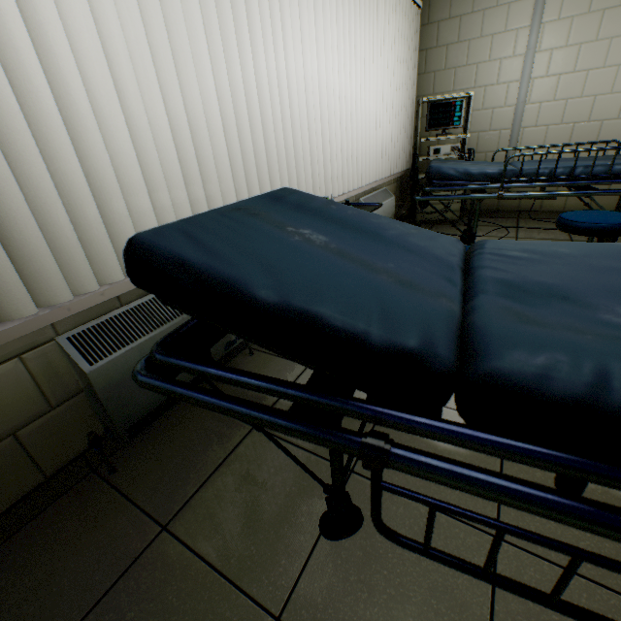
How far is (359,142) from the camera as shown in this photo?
2.77m

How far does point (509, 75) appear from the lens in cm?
372

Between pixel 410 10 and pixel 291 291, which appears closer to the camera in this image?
pixel 291 291

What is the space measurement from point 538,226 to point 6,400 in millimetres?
4989

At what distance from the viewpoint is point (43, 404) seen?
3.78 ft

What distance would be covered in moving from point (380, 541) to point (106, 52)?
73.6 inches

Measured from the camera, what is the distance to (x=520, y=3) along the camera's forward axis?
3.43m

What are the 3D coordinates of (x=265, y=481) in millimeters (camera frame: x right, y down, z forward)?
(-178, 674, 1223)

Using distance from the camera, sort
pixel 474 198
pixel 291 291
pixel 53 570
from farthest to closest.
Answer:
1. pixel 474 198
2. pixel 53 570
3. pixel 291 291

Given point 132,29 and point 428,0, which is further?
point 428,0

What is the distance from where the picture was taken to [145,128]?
1185mm

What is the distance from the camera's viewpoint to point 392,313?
0.58 metres

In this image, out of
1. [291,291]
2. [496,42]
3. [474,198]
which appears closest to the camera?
[291,291]

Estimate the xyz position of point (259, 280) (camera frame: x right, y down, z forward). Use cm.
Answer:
(-10, -6, 60)

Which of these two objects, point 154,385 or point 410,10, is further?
point 410,10

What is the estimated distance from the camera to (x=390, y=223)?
1.05 meters

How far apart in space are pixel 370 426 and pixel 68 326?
1.30m

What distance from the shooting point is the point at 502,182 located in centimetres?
254

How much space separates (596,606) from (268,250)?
1.27 meters

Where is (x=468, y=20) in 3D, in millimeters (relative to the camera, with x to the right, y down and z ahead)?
(1877, -3447, 3695)

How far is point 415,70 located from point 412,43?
297 mm

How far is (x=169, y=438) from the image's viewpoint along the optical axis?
1456mm

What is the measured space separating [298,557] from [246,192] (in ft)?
5.33
